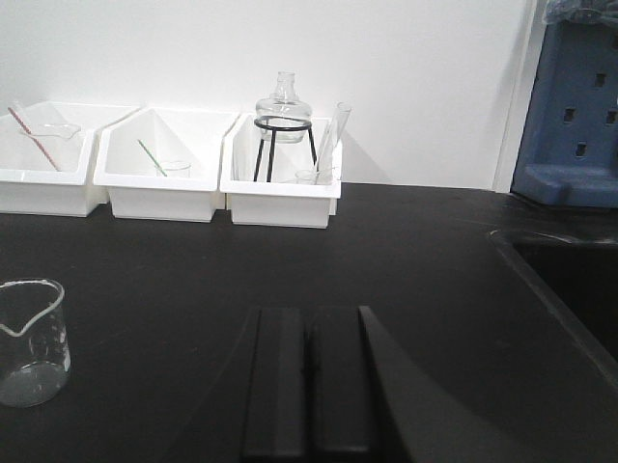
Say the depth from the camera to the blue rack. 79.3 cm
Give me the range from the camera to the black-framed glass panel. No black-framed glass panel in view, so I can't say.
